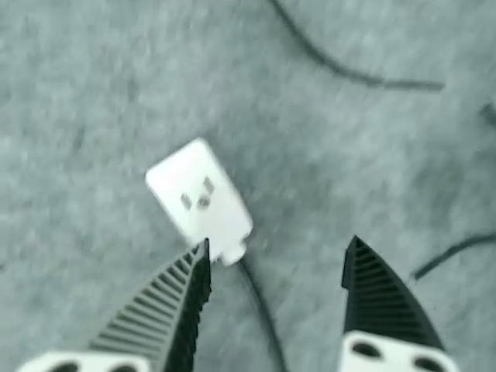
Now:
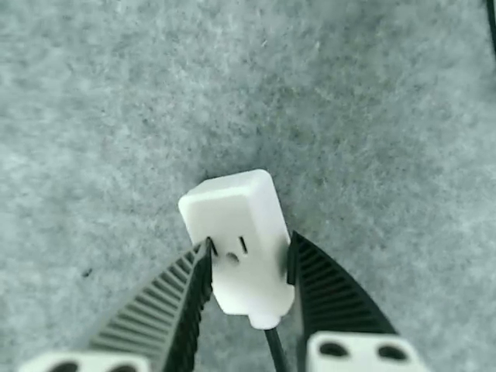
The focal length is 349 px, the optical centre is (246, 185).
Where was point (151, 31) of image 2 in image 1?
[13, 65]
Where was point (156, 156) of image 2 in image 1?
[37, 156]
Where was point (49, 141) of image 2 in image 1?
out of view
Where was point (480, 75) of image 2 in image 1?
[280, 44]
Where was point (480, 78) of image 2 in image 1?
[281, 46]
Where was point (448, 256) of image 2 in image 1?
[311, 185]
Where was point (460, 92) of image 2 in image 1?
[269, 59]
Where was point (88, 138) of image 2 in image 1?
out of view
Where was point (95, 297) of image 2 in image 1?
[10, 292]
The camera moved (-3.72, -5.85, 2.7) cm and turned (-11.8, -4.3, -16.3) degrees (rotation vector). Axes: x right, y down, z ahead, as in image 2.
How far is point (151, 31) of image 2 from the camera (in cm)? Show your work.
Match in image 1: (13, 65)
Lens distortion: small
With the camera's turn undone = (13, 65) rotated by (11.8, 4.3, 16.3) degrees = (80, -79)
Disparity in y = -79 − 31 = -110 px
Pixels from centre = -79 − 185 = -264 px
Depth = (focal length × move down − pixels from centre × move ahead) ÷ disparity = (349 × (-5.85) − (-264) × 2.7) ÷ (-110) = (-2041.65 − (-712.8)) ÷ (-110) = -1328.85 ÷ (-110) = 12.1 cm
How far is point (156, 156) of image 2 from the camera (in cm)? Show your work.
Match in image 1: (37, 156)
Lens distortion: small
With the camera's turn undone = (37, 156) rotated by (11.8, 4.3, 16.3) degrees = (87, 29)
Disparity in y = 29 − 156 = -127 px
Pixels from centre = 29 − 185 = -156 px
Depth = (focal length × move down − pixels from centre × move ahead) ÷ disparity = (349 × (-5.85) − (-156) × 2.7) ÷ (-127) = (-2041.65 − (-421.2)) ÷ (-127) = -1620.45 ÷ (-127) = 12.8 cm
